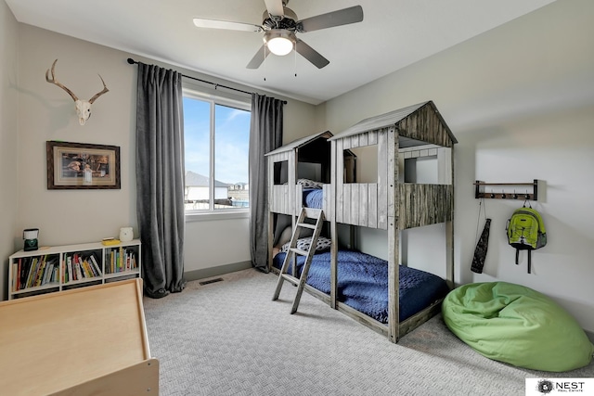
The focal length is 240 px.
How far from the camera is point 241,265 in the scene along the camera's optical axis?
12.1 feet

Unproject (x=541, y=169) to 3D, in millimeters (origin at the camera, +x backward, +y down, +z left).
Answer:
(-2125, -256, -2173)

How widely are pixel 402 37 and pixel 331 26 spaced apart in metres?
1.20

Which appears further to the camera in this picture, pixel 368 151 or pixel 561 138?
pixel 368 151

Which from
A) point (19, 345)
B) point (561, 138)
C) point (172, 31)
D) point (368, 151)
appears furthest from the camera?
point (368, 151)

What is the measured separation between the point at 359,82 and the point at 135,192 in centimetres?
338

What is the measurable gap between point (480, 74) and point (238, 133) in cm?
311

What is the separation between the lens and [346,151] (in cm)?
387

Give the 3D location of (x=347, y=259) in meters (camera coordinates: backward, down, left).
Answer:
(-3.33, 0.85, -0.70)

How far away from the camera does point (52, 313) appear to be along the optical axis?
49.8 inches

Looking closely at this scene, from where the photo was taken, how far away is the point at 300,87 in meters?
3.75

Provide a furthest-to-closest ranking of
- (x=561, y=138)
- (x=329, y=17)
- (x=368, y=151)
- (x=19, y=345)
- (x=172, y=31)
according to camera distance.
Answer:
1. (x=368, y=151)
2. (x=172, y=31)
3. (x=561, y=138)
4. (x=329, y=17)
5. (x=19, y=345)

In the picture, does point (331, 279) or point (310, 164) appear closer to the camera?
point (331, 279)

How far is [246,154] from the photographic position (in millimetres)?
3791

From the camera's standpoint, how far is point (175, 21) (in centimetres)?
227

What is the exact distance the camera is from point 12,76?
2.16m

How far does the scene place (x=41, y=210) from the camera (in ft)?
7.89

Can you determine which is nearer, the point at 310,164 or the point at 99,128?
the point at 99,128

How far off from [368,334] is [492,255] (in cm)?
152

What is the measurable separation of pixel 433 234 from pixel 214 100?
346 centimetres

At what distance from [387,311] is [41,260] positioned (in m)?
3.23

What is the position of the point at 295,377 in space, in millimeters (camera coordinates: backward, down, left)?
(-1615, 1216, 9)

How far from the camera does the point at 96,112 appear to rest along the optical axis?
8.65 feet
